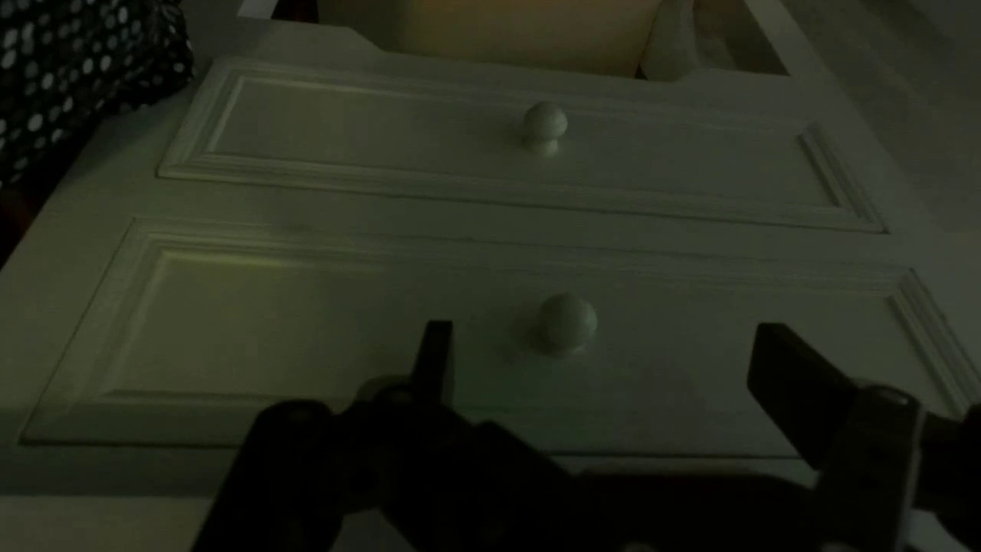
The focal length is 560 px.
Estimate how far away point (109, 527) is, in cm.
12.5
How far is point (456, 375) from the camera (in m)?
0.174
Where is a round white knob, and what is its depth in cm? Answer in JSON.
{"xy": [546, 123], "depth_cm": 23.9}
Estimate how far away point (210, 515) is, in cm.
8.4
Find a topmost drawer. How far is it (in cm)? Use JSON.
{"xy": [287, 127], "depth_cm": 23.6}
